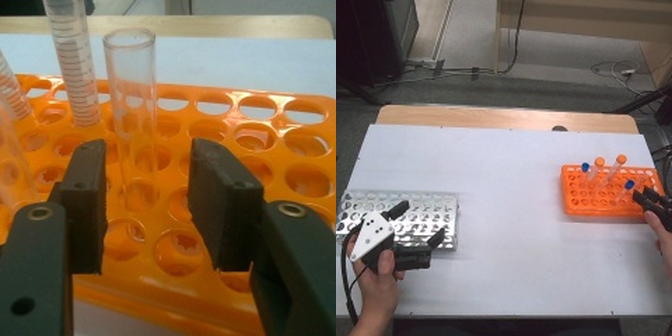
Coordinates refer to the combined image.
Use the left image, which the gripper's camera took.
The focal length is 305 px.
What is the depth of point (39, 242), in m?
0.062
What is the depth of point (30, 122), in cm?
17.6
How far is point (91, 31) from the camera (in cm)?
40.2
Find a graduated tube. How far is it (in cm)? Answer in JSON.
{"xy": [70, 63], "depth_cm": 14.1}
